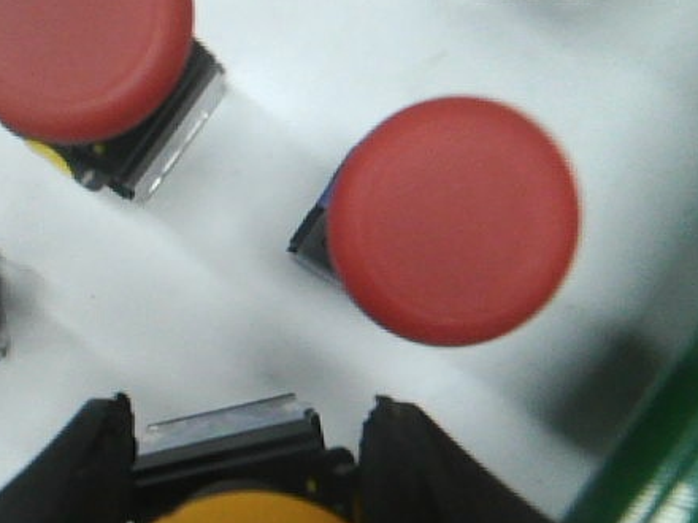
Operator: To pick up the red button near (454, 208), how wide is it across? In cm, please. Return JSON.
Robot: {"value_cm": 3.8}
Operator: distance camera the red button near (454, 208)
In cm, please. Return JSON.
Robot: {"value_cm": 11.7}
